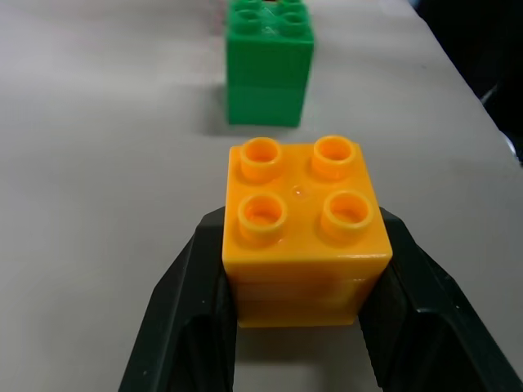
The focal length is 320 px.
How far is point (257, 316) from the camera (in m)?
0.078
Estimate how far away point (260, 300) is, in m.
0.074
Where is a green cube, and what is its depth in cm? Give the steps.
Location: (270, 61)
Opposite edges: (225, 63), (310, 63)
Size in the image = 310 - 225 = 85 px
Real size ≈ 3.1 cm
Distance from the camera = focal length · real size / size in the image = 320 · 3.1 / 85 = 11.7 cm
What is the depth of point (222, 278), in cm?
6.5
